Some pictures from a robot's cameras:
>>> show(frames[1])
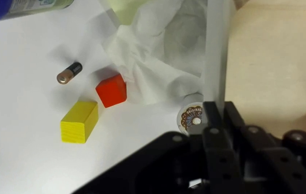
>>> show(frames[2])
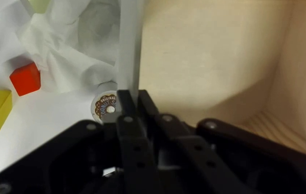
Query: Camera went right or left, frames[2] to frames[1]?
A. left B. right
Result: A
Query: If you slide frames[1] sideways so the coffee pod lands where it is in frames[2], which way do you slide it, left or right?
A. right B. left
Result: B
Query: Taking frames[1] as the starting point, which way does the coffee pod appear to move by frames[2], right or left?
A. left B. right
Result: A
